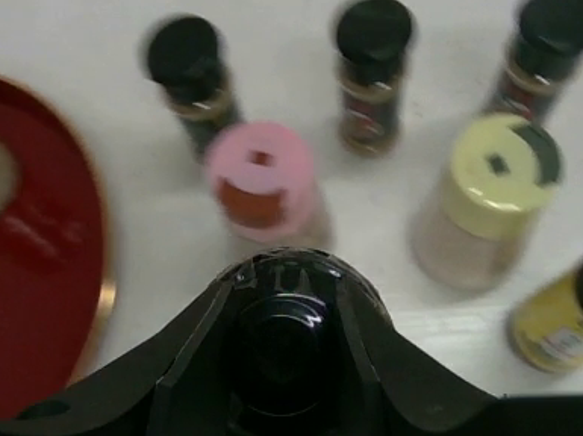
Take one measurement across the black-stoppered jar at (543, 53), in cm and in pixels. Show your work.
True span ~ 3.5 cm
Edge pixels: (509, 42), (579, 66)
Span in the image = sqrt((579 - 509)**2 + (66 - 42)**2) = 74 px
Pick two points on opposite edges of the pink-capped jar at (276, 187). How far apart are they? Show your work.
True span ~ 4.3 cm
Edge pixels: (219, 203), (316, 177)
Span in the image = sqrt((316 - 219)**2 + (203 - 177)**2) = 100 px
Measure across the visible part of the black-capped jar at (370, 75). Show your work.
True span ~ 3.4 cm
Edge pixels: (338, 75), (405, 75)
Span in the image = 405 - 338 = 67 px
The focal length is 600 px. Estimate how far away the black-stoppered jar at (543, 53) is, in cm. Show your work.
Depth = focal length * true span / span in the image = 600 * 3.5 / 74 = 28.4 cm
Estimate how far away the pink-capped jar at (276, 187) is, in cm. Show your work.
Depth = focal length * true span / span in the image = 600 * 4.3 / 100 = 25.8 cm
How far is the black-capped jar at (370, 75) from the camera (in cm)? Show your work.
Depth = focal length * true span / span in the image = 600 * 3.4 / 67 = 30.4 cm
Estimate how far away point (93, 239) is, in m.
0.366
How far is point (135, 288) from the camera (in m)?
0.357
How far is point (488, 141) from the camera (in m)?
0.256
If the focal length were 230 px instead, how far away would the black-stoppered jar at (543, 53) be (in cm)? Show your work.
Depth = focal length * true span / span in the image = 230 * 3.5 / 74 = 10.9 cm
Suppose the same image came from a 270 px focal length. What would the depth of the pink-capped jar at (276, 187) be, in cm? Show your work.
Depth = focal length * true span / span in the image = 270 * 4.3 / 100 = 11.6 cm
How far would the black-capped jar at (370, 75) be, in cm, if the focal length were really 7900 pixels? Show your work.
Depth = focal length * true span / span in the image = 7900 * 3.4 / 67 = 400.9 cm
